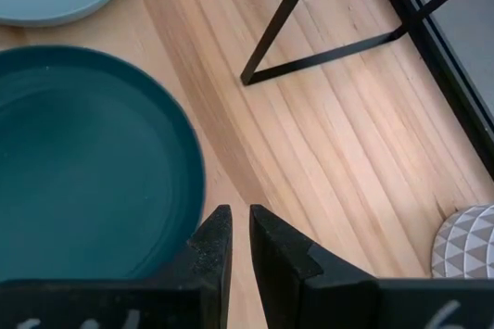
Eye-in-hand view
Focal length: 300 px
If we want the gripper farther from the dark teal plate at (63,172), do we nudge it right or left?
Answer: Right
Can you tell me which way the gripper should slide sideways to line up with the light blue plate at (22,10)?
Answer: Left
